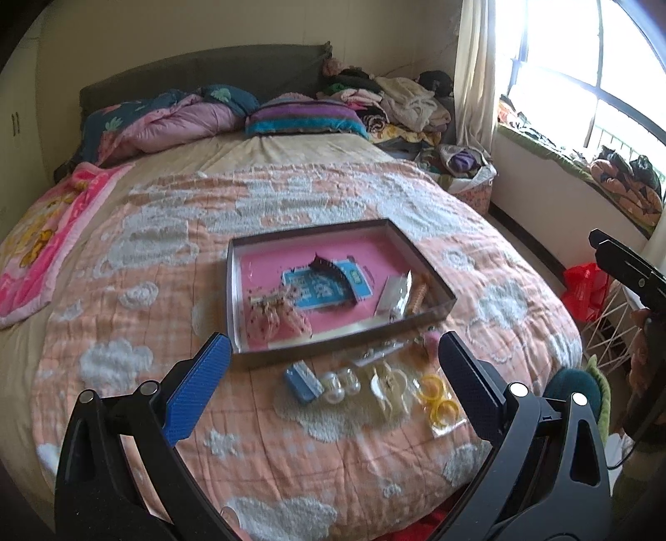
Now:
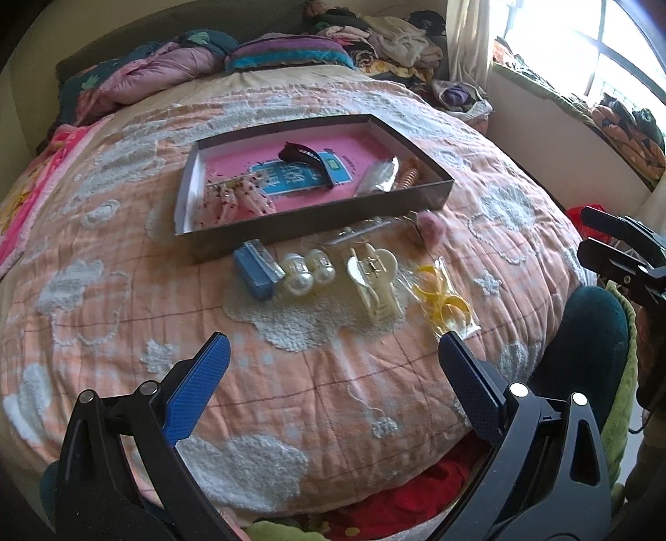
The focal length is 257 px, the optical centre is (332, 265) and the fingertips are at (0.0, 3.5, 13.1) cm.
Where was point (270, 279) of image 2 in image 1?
[314, 394]
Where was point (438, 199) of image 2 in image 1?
[443, 313]
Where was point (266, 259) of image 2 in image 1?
[309, 377]
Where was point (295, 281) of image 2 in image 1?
[332, 395]
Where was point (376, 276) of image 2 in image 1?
[391, 391]
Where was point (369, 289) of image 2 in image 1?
[386, 401]
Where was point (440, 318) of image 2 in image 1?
[436, 416]
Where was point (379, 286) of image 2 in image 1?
[393, 398]
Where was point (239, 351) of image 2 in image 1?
[289, 441]
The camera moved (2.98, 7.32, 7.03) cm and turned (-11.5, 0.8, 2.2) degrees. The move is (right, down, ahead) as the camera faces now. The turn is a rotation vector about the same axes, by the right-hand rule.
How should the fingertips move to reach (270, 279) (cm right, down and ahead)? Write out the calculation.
Same point in image 1: (314, 394)
Lens distortion: too large to triangulate
Depth by eye ≈ 19.4 cm
Right of the camera = (x − centre x) × depth / focal length = (270 − 332) × 19.4 / 257 = -4.7 cm
Down from the camera = (y − centre y) × depth / focal length = (279 − 265) × 19.4 / 257 = 1.1 cm
From the fingertips = (right, down, depth) − fingertips = (-4.7, 1.1, 19.4) − (0.0, 3.5, 13.1) = (-4.7, -2.4, 6.3) cm
Is that point where the fingertips would close? no
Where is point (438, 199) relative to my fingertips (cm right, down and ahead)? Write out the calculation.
Same point in image 1: (443, 313)
Lens distortion: too large to triangulate
Depth by eye ≈ 28.1 cm
Right of the camera ≈ 12.7 cm
Down from the camera ≈ -7.8 cm
From the fingertips = (right, down, depth) − fingertips = (12.7, -7.8, 28.1) − (0.0, 3.5, 13.1) = (12.7, -11.3, 15.0) cm
Is that point where the fingertips would close? no
